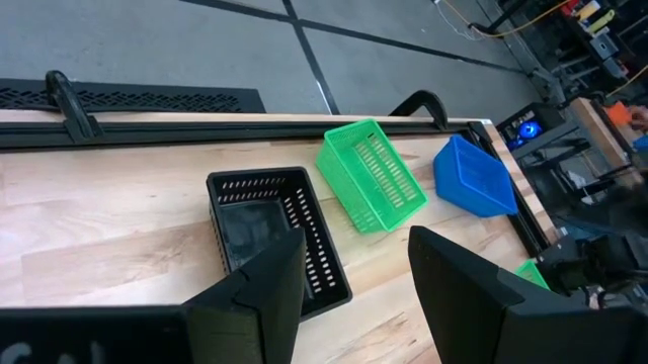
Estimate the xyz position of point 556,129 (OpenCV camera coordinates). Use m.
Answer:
(1.289, -0.313, 1.827)

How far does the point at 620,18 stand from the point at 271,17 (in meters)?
3.782

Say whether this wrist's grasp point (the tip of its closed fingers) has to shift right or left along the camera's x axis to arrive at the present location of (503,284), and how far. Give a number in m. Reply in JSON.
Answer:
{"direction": "right", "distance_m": 0.025}

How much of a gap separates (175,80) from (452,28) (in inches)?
126.40

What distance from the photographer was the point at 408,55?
273.2cm

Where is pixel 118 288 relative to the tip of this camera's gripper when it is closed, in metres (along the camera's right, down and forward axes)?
(-0.191, 0.071, 0.173)

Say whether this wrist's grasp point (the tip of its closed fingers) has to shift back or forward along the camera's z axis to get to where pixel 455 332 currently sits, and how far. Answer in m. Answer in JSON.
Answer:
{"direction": "back", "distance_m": 0.034}

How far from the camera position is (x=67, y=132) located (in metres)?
0.302

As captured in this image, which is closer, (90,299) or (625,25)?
(90,299)

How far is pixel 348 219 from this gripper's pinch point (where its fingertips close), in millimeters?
350

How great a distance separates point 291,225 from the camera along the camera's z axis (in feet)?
1.285

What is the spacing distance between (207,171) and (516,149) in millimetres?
2252

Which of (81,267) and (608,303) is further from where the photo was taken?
(608,303)

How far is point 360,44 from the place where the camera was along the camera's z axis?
7.793 ft

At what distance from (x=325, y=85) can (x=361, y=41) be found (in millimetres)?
696

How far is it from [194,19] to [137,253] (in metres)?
1.658

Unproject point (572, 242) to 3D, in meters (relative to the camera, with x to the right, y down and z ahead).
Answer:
(0.577, 0.134, 0.764)

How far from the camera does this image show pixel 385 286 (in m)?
0.439

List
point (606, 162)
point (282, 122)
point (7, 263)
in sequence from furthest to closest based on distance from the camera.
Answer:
point (606, 162) → point (282, 122) → point (7, 263)

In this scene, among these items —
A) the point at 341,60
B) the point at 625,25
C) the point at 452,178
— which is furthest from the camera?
the point at 625,25

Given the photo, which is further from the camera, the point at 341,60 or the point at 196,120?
the point at 341,60

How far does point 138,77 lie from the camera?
1.321m

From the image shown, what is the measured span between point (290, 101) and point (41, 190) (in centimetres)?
151.8

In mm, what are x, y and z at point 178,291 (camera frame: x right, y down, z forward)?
(-139, 100, 306)

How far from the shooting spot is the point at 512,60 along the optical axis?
4290 mm

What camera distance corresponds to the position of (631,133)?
1.737 metres

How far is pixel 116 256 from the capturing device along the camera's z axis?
0.958 ft
